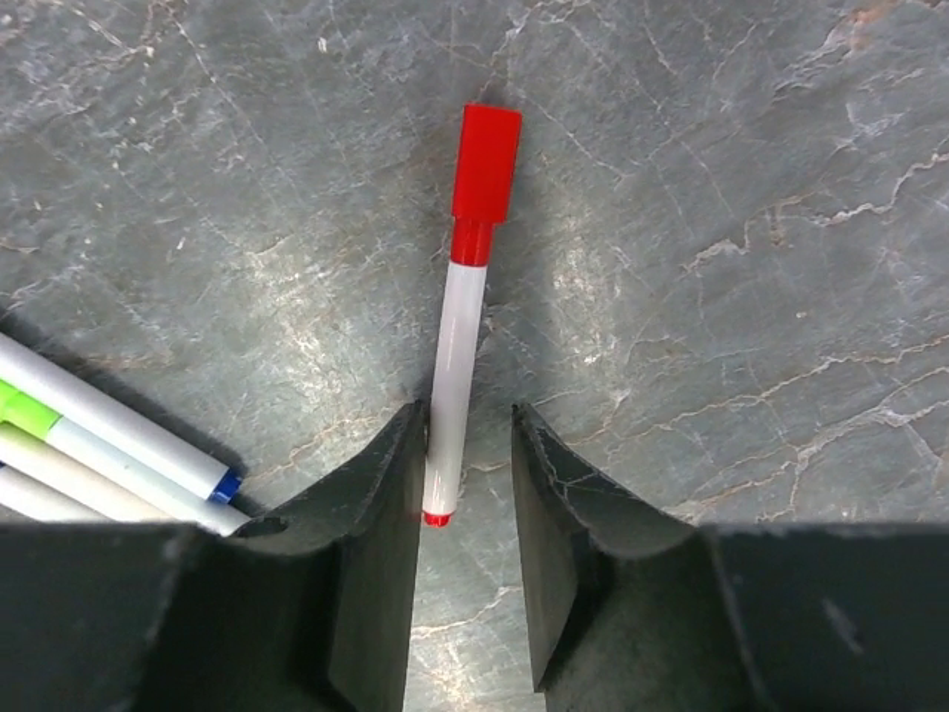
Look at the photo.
<question>What's the minimum gripper opening that fits around the red cap near 490,126? Measure in millimeters. No need to be exact.</question>
<answer>12</answer>
<question>Camera-wise, the blue cap near 229,485 or the red cap near 490,126, which is closer?</question>
<answer>red cap</answer>
<question>How long do you think the red cap near 490,126 is? Measure in millimeters. No need to be exact.</question>
<answer>33</answer>
